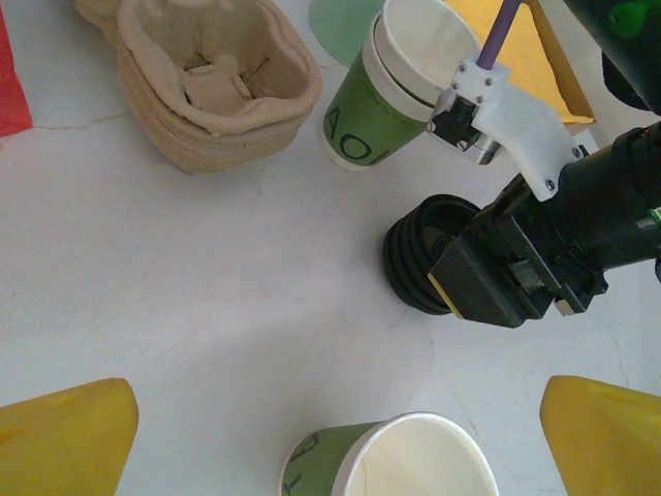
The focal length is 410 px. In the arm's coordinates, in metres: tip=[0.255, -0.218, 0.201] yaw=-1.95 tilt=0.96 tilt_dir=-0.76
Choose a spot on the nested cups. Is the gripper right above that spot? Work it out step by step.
Nested cups: pixel (377, 98)
Spot straight below the gripper: (193, 416)
Offset right in the image ~ 0.080 m
Offset up in the image ~ 0.201 m
Image right, in the arm's axes = (cos(yaw), sin(yaw)) = (cos(-1.95), sin(-1.95)) = (-0.370, -0.929)
Image up, in the arm's axes = (-sin(yaw), cos(yaw)) = (0.929, -0.370)
Move = offset right * image right + offset up * image up = 0.080 * (-0.370, -0.929) + 0.201 * (0.929, -0.370) = (0.157, -0.149) m
Target = tip + move = (0.255, -0.218) + (0.157, -0.149) = (0.412, -0.367) m
Length of the move = sqrt(0.157**2 + (-0.149)**2) = 0.216 m
Lined up (within 0.02 m)? 0.216 >= 0.02, so no
